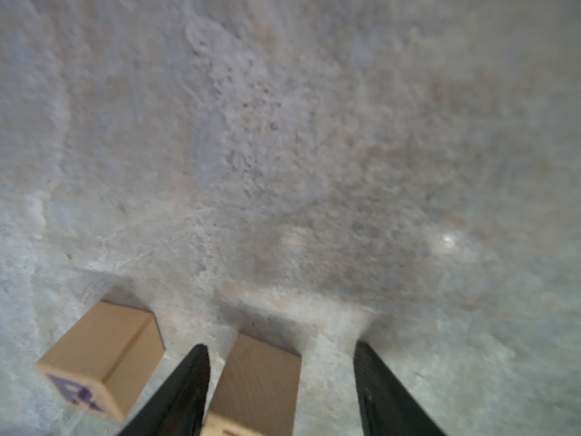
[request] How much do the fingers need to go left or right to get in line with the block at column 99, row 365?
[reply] Left 7.0 cm
